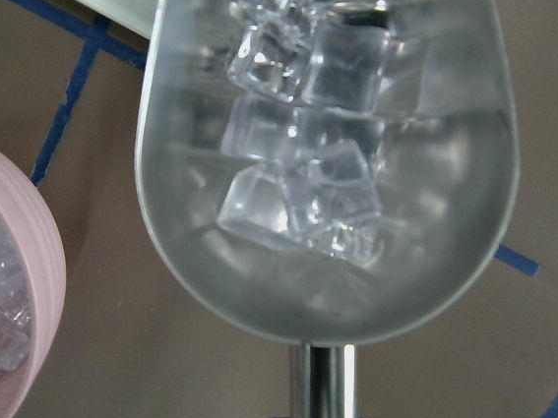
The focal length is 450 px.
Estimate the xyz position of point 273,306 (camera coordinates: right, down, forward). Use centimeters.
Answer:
(-0.2, 3.0, 14.0)

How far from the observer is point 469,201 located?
18.0 centimetres

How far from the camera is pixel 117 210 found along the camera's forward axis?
1.006 feet

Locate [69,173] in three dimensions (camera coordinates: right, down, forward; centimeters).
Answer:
(-13.9, -2.4, 30.2)

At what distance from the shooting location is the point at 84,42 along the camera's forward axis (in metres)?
0.28

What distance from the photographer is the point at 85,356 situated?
332mm

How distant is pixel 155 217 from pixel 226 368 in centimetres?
21.0

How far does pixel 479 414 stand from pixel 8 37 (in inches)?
16.19

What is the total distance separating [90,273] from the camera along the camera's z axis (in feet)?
1.04

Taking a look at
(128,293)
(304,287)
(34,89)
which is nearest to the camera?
(304,287)

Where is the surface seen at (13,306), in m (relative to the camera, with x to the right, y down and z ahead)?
(-0.157, 0.057, 0.269)

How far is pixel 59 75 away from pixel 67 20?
0.112 feet

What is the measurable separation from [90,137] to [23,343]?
13.5cm

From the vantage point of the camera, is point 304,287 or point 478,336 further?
point 478,336

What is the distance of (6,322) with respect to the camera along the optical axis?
0.902 feet

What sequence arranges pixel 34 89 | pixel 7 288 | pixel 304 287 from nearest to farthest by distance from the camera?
pixel 304 287 → pixel 7 288 → pixel 34 89

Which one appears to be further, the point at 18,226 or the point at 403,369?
the point at 403,369

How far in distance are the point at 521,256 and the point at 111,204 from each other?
0.28 m

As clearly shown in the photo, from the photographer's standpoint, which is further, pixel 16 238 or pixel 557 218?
pixel 557 218

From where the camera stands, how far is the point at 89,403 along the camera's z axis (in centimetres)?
34.1

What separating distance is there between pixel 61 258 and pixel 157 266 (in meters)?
0.07

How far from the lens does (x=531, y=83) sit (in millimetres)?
280

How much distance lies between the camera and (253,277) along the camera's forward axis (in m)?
0.15
